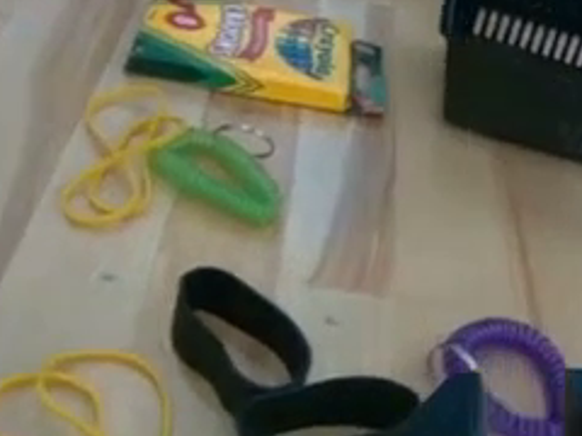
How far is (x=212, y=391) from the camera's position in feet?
0.836

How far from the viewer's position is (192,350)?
10.19 inches

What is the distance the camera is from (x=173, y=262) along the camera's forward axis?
0.294 metres

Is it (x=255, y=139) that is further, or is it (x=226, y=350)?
(x=255, y=139)

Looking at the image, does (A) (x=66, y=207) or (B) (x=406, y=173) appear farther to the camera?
(B) (x=406, y=173)

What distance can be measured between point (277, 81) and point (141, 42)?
61 millimetres

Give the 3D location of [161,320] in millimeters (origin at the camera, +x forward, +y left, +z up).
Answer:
(274, 41, -34)

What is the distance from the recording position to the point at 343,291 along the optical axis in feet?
0.964

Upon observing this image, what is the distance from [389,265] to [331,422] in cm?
8.3

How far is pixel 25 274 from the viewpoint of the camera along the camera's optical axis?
0.282 m

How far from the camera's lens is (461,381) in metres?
0.098

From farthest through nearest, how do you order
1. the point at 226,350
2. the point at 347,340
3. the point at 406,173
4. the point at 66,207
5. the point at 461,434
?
the point at 406,173 > the point at 66,207 > the point at 347,340 > the point at 226,350 > the point at 461,434

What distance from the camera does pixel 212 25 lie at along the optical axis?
1.312 feet

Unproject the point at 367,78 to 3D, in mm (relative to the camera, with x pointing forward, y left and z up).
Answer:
(405, -39, 70)

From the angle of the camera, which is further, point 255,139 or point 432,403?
point 255,139

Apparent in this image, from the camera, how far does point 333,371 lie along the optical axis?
0.266m

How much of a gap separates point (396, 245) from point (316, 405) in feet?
0.321

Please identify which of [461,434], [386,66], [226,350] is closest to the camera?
[461,434]

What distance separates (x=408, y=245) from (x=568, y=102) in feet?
0.387

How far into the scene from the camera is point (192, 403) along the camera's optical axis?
0.250 meters

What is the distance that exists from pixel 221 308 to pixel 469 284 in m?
0.097

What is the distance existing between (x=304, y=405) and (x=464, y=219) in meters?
0.134

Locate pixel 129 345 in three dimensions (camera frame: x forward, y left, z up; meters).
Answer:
(0.265, 0.050, -0.041)
